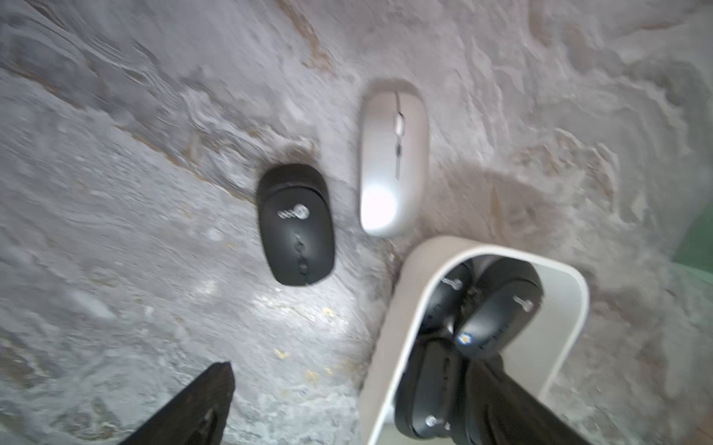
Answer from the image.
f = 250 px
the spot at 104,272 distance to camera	19.9 cm
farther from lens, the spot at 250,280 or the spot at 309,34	The spot at 250,280
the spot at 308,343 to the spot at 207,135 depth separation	6.5 cm
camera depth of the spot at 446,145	22.2 cm
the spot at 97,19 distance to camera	15.8 cm
